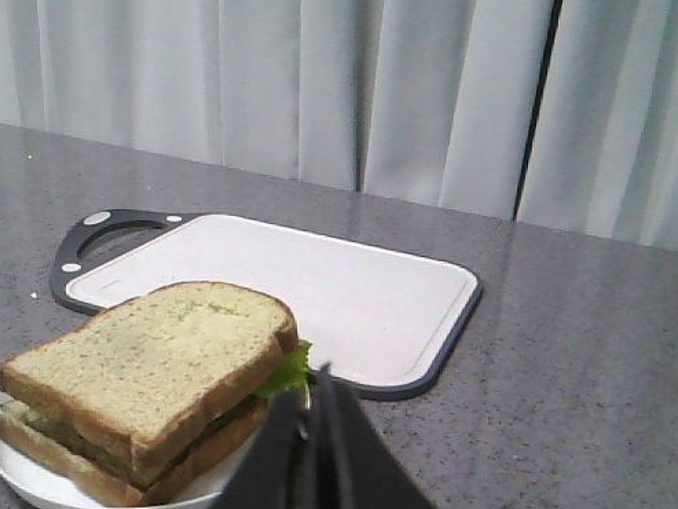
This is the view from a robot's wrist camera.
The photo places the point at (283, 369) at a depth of fifteen inches.
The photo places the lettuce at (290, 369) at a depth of fifteen inches.
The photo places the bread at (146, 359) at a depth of fourteen inches.
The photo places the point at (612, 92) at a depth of twenty-nine inches.
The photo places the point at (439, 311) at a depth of twenty-two inches.
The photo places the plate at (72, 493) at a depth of thirteen inches.
